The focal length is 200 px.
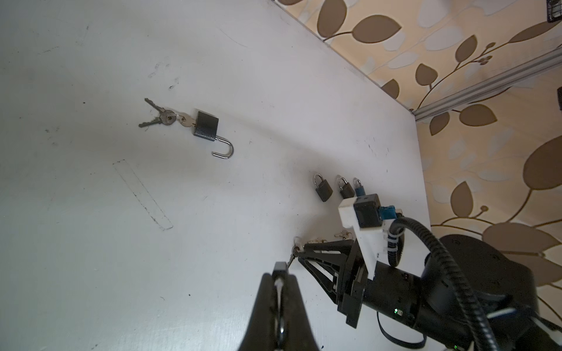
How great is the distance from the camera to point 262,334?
0.06 metres

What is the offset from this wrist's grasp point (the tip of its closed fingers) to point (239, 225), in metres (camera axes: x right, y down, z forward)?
(-0.058, 0.017, 0.188)

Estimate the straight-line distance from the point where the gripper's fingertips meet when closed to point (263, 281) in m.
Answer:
0.01

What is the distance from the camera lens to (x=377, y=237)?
9.27 inches

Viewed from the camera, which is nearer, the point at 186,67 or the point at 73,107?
the point at 73,107

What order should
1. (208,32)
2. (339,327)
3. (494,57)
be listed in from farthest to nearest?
(494,57) → (339,327) → (208,32)

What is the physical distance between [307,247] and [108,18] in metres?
0.39

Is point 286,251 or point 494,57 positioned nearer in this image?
point 286,251

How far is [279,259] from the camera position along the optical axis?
0.31 metres

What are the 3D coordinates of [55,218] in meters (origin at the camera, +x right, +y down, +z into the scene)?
(-0.212, 0.038, 0.184)

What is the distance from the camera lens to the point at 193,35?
0.981 ft

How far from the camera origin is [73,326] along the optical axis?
17.7 cm

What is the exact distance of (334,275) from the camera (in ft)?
0.95

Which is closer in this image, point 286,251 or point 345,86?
point 286,251

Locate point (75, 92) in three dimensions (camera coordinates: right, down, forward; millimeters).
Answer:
(-220, -82, 209)

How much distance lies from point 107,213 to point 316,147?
338 mm

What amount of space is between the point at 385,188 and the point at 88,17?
2.062 feet

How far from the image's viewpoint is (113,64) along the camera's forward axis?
233 millimetres

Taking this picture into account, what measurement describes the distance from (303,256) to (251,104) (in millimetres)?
249

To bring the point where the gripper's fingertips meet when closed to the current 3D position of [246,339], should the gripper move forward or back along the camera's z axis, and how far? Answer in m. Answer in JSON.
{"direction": "back", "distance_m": 0.034}

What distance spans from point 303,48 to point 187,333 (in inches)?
20.39

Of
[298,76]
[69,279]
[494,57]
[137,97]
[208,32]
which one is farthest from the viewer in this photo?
[494,57]

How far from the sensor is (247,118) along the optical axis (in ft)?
1.07

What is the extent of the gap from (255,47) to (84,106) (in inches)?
10.76

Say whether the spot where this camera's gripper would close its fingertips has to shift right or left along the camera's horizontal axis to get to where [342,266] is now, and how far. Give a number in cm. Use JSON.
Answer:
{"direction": "right", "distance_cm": 8.2}

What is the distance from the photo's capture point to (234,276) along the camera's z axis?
265 millimetres

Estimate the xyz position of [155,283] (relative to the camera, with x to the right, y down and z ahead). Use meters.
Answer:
(-0.138, 0.112, 0.216)
